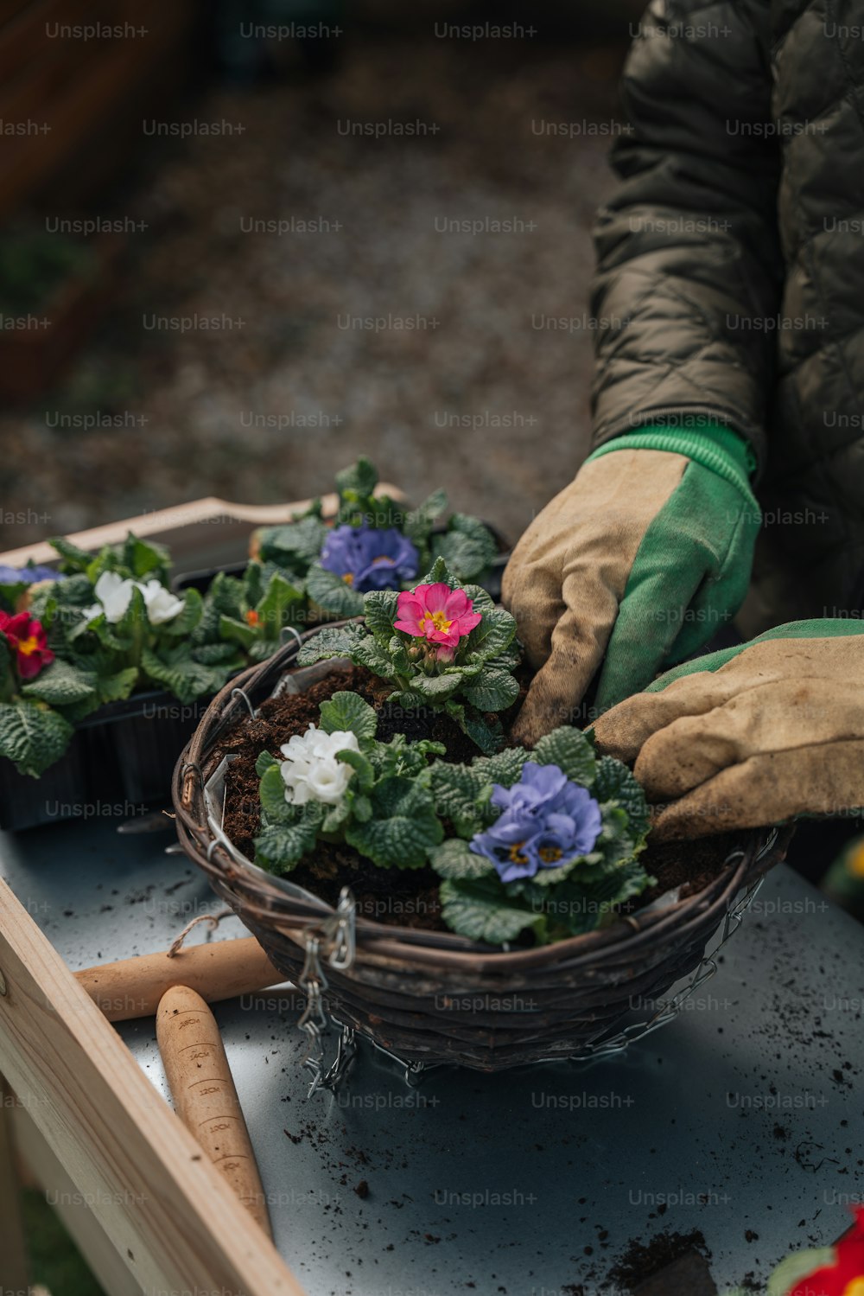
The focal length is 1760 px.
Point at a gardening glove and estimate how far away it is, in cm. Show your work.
Pixel: (630, 568)
Edge pixels: (513, 734), (731, 433)
Span in the image = sqrt((731 - 513)**2 + (734 - 433)**2) = 372 px
Physical span ~ 22.2 cm
Distance from the camera = focal length * physical span / span in the image = 1760 * 22.2 / 372 = 105.0 cm
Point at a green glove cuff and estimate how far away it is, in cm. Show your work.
Pixel: (695, 449)
Edge pixels: (604, 442), (755, 462)
Span in the image = sqrt((755 - 604)**2 + (462 - 442)**2) = 152 px
Physical span ~ 9.8 cm
Distance from the camera = focal length * physical span / span in the image = 1760 * 9.8 / 152 = 113.5 cm
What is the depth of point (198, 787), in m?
0.976
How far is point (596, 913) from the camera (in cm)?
89.1
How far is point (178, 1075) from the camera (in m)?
0.986
